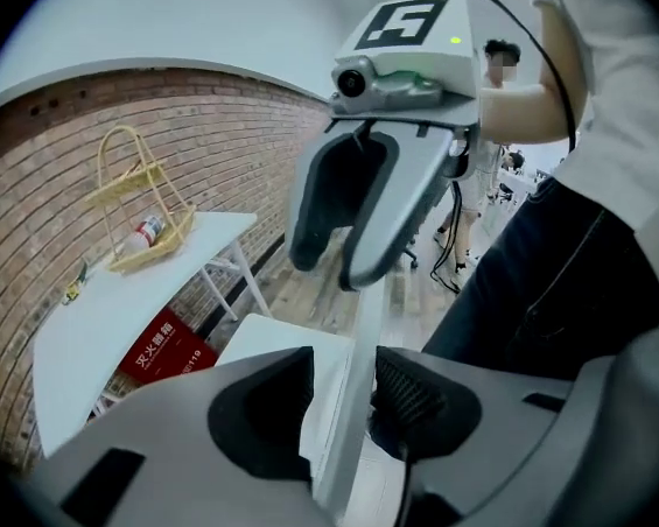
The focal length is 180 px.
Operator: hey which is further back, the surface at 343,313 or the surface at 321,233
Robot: The surface at 343,313
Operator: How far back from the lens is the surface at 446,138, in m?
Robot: 0.076 metres
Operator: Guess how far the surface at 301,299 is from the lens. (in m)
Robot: 1.185 metres
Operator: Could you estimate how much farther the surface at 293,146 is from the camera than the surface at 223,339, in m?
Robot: 0.572 metres
